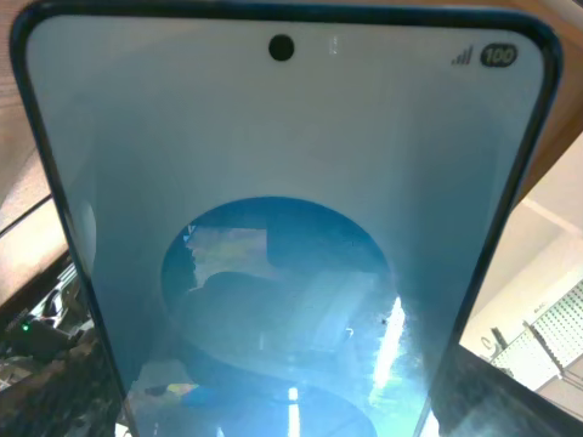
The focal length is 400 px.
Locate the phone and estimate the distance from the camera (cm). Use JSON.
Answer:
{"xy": [286, 242], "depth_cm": 7.0}

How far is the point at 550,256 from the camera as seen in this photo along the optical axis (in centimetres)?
245.2

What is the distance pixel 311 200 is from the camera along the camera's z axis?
66 millimetres

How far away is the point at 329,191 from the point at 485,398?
50mm

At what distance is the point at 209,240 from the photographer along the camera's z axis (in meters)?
0.070

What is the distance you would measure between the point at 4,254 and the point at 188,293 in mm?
472

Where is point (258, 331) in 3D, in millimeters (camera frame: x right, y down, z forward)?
(-7, 23, 80)

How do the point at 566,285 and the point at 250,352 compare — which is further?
the point at 566,285

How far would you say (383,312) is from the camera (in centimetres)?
7.7

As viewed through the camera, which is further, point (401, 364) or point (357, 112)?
point (401, 364)

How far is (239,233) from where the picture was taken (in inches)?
2.72

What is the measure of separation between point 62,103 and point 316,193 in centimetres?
4.2

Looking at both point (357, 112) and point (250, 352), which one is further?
point (250, 352)

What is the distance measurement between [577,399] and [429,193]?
9.690 ft

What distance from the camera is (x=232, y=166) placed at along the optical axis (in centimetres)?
6.3

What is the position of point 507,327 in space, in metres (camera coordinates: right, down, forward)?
(1.416, 0.715, 2.593)

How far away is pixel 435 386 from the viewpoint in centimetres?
8.7

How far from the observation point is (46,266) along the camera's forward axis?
58.5 centimetres
